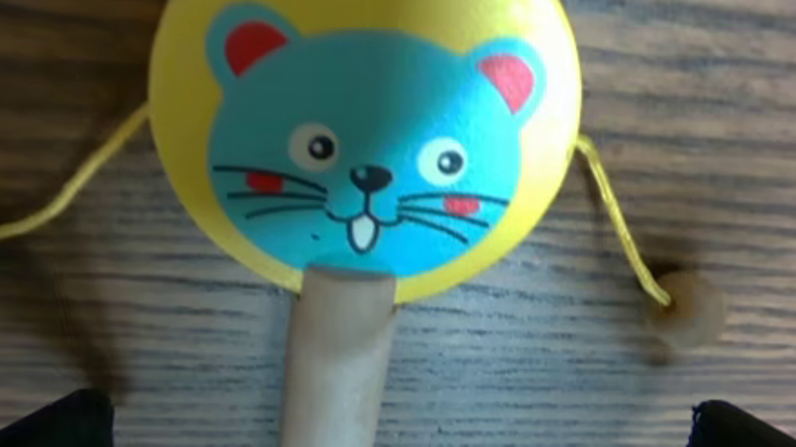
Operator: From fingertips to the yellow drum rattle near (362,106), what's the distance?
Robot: It measures 5.4 cm.
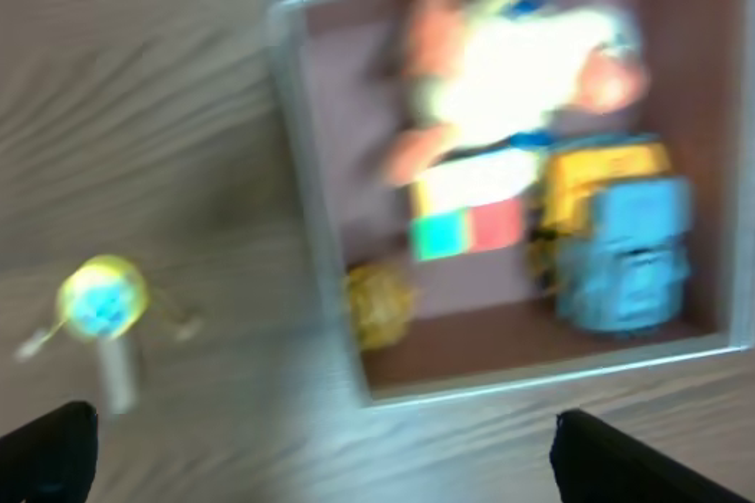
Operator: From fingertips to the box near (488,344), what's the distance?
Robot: It measures 19.9 cm.
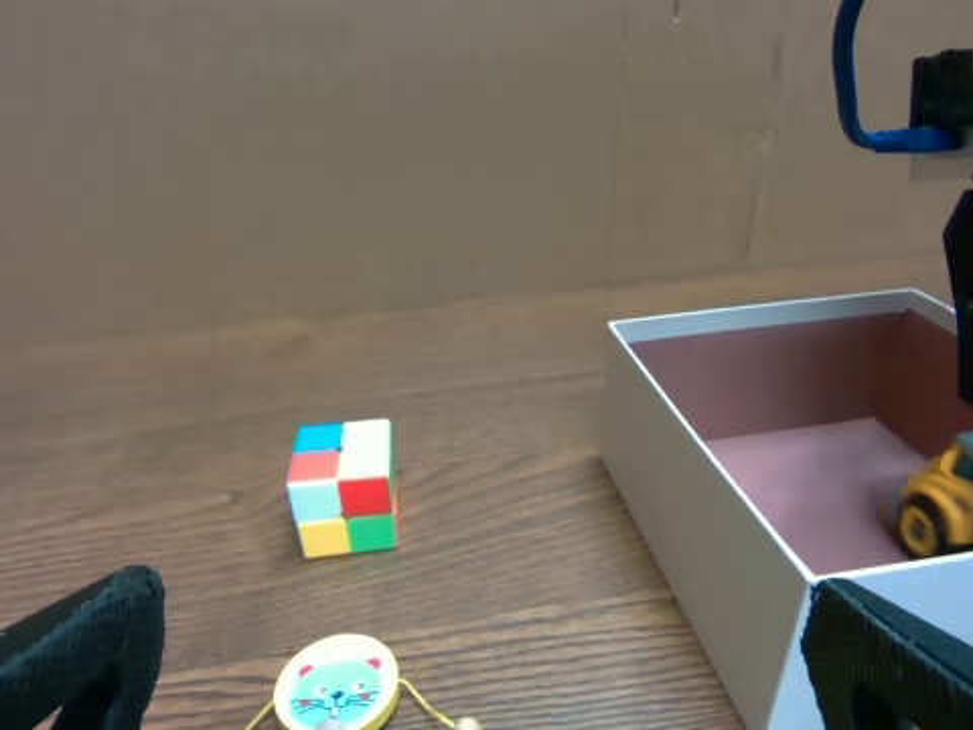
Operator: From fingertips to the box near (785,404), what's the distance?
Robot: It measures 36.7 cm.
